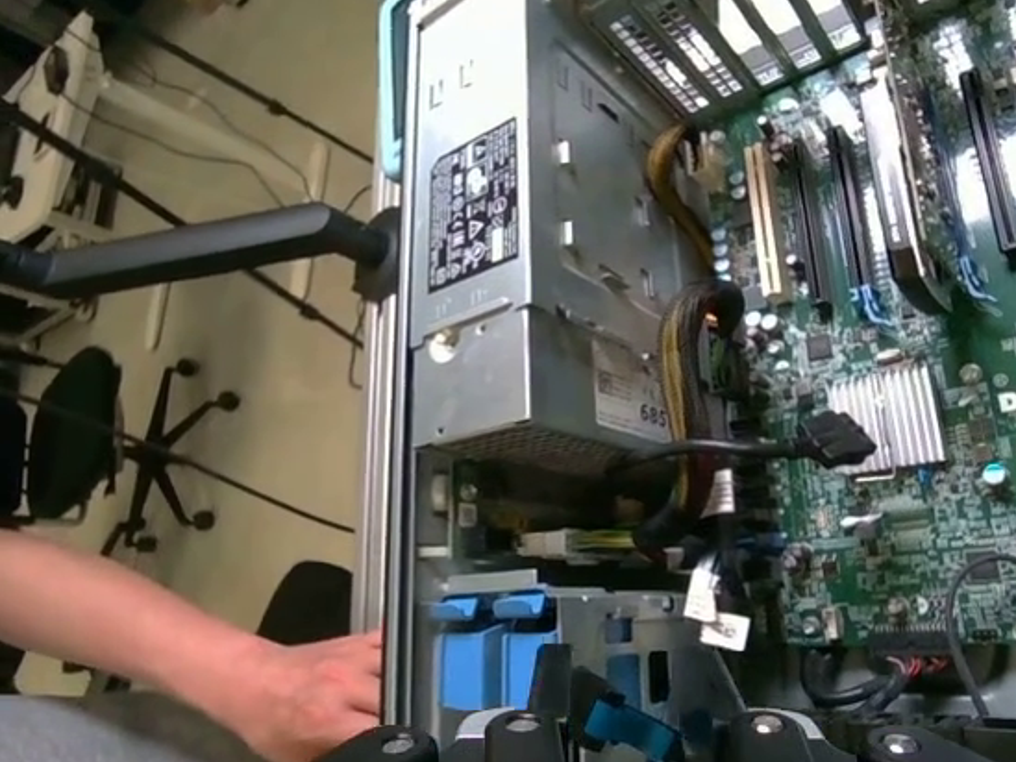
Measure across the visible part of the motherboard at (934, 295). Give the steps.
Real size ≈ 29.0 cm
Edges: (934, 12), (934, 633)
Apparent size = 633 − 12 = 621 px
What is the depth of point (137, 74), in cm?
335.1
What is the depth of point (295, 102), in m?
2.689
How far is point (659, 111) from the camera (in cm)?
39.6
